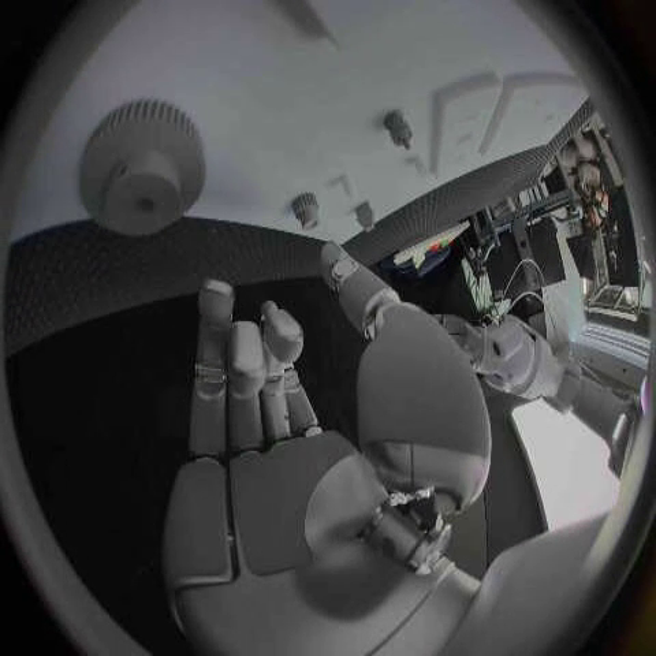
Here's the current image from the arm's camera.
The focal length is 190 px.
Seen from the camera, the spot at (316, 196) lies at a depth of 14.5 centimetres.
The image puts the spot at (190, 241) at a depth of 12.4 centimetres.
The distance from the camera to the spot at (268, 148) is 8.2 centimetres.
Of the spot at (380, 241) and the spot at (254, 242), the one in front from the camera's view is the spot at (254, 242).
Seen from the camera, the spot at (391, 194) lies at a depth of 18.8 centimetres.
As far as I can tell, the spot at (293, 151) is 9.1 centimetres from the camera.
